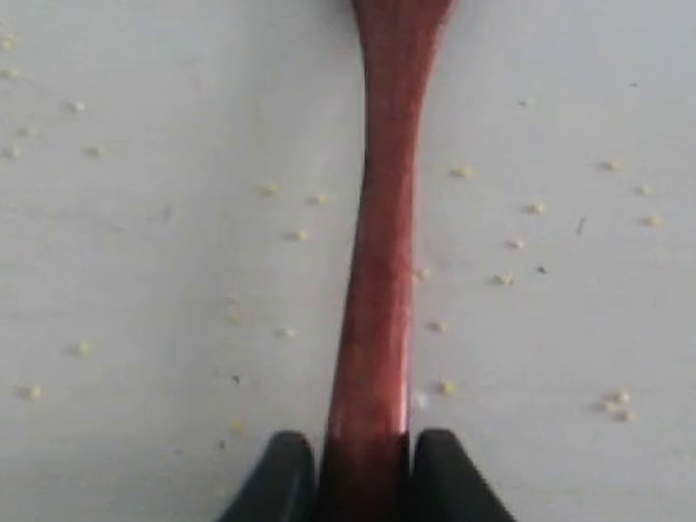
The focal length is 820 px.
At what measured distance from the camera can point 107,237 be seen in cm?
13.9

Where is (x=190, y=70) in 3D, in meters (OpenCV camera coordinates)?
(-0.028, -0.033, 0.146)

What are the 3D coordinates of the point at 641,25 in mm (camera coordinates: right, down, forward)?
(53, -42, 149)

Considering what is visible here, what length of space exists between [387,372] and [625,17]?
0.282 feet

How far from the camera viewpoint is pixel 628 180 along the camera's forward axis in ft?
0.467

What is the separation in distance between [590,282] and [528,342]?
0.049ft

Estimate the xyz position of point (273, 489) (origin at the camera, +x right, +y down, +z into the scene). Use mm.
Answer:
(-9, 27, 97)

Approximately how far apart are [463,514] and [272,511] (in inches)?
0.84

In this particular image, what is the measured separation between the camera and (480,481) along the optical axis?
0.330 ft

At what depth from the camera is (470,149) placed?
143mm

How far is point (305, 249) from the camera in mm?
139

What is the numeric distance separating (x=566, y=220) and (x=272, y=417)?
60 mm

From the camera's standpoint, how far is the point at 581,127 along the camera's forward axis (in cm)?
14.4

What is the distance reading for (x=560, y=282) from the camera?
0.138m

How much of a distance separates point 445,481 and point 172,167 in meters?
0.073

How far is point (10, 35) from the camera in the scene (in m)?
0.147

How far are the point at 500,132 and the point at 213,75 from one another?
0.051 metres

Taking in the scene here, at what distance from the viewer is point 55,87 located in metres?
0.145
